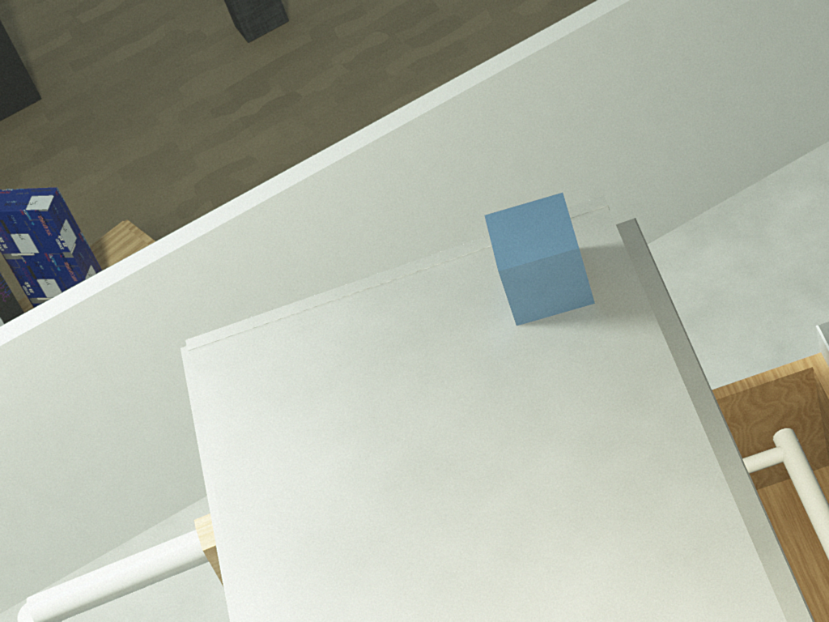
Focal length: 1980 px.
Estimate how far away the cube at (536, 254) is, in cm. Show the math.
Actual size ≈ 5.6 cm
Opposite edges: (522, 204), (554, 314)
Size in the image = √((554 - 522)² + (314 - 204)²) = 115 px
Depth = focal length · actual size / size in the image = 1980 · 5.6 / 115 = 96.4 cm
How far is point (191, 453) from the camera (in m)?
1.78
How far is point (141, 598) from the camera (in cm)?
175.7
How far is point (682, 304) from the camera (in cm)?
182.5
